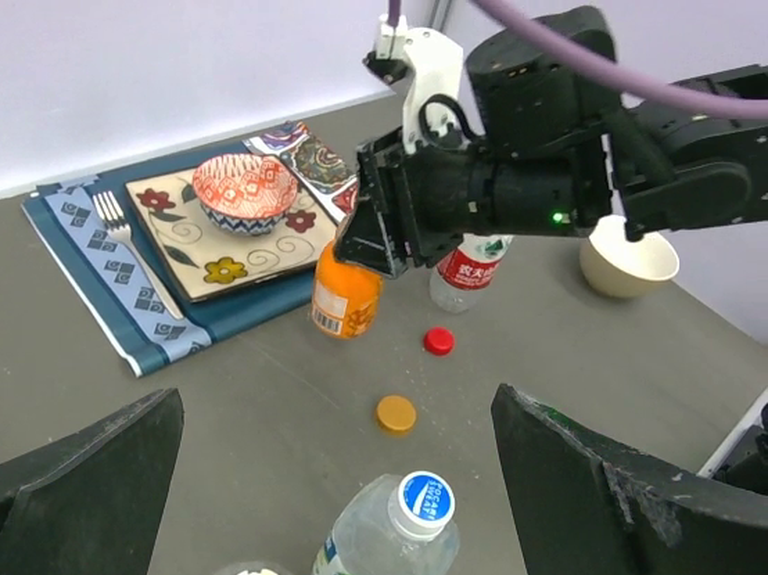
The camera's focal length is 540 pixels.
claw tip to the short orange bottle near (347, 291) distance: 13.0 in.
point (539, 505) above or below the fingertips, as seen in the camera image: Below.
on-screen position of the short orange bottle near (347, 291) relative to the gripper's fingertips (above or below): Above.
